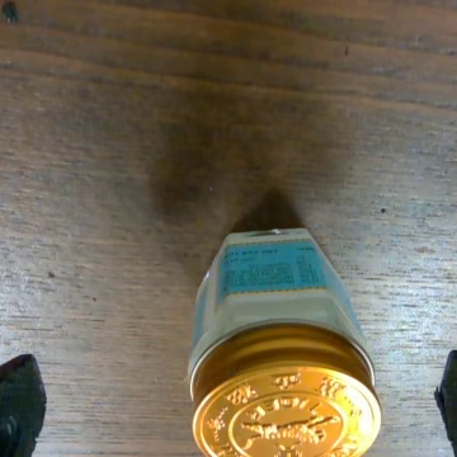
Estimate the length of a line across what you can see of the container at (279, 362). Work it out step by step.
Physical size ≈ 3.7 cm
Edges: (193, 344), (364, 341)
Apparent size = √((364 - 193)² + (344 - 341)²) = 171 px
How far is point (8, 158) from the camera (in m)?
0.11
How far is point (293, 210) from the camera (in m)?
0.12
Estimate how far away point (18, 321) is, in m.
0.14
